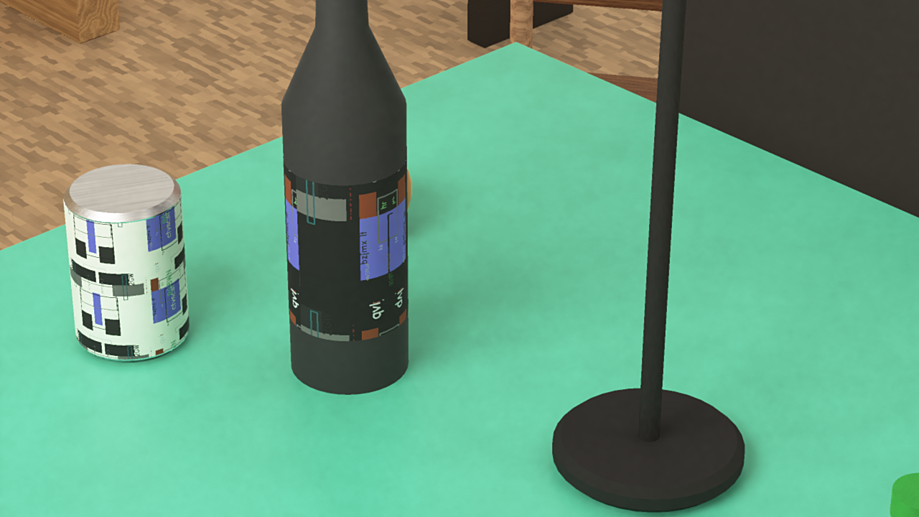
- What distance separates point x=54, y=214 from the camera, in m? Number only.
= 3.60
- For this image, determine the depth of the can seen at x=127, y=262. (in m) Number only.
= 1.48
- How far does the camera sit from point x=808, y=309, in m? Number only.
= 1.59
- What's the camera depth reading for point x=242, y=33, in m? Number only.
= 4.18
